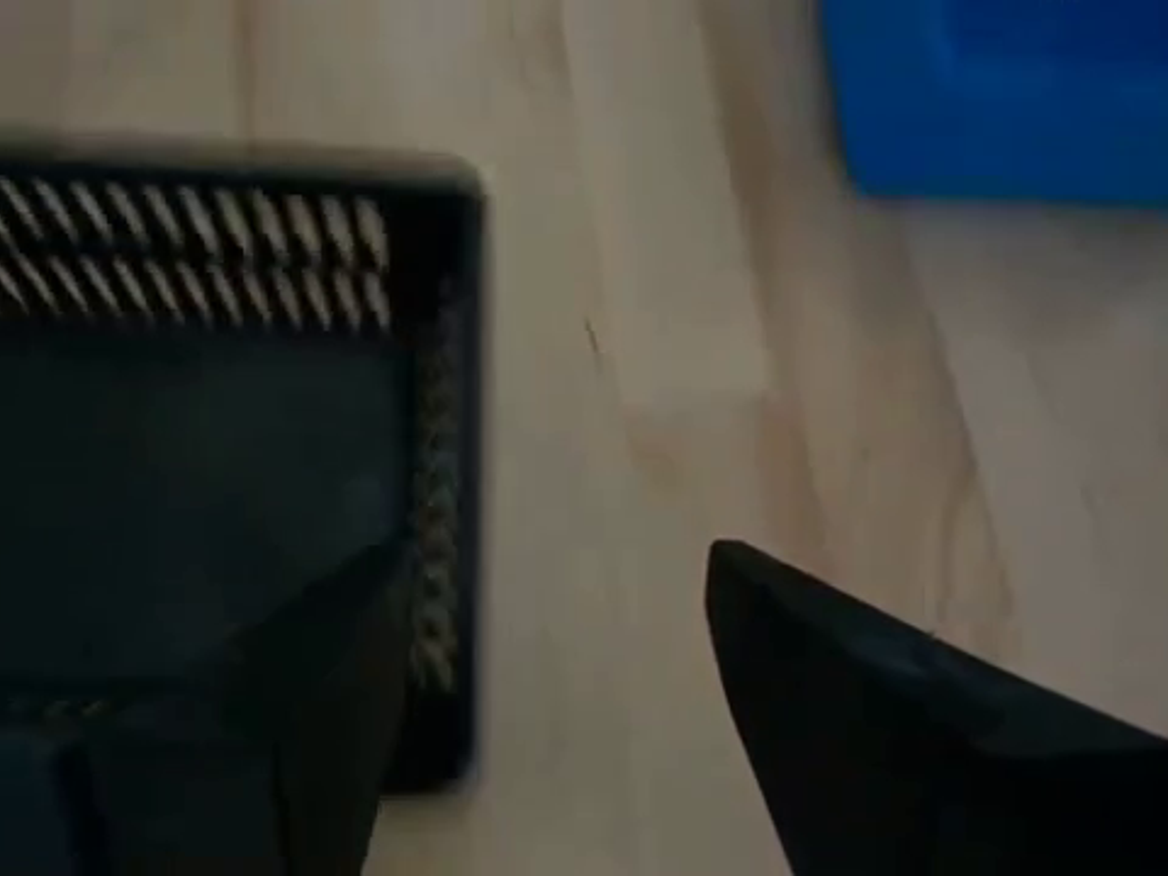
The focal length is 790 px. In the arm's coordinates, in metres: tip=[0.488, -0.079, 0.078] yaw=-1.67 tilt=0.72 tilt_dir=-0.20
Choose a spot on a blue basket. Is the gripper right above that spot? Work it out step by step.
Blue basket: pixel (1093, 100)
Where the gripper would land: (522, 644)
Gap right in the picture ≈ 0.120 m
Gap up in the picture ≈ 0.107 m
Picture right, in the arm's axes = (cos(yaw), sin(yaw)) = (cos(-1.67), sin(-1.67)) = (-0.099, -0.995)
Picture up, in the arm's axes = (-sin(yaw), cos(yaw)) = (0.995, -0.099)
Move = gap right × picture right + gap up × picture up = 0.120 × (-0.099, -0.995) + 0.107 × (0.995, -0.099) = (0.095, -0.130) m
Goal = tip + move = (0.488, -0.079) + (0.095, -0.130) = (0.583, -0.209) m
Distance to move = √(0.095² + (-0.130)²) = 0.161 m
Lined up (within 0.02 m)? 0.161 ≥ 0.02, so no
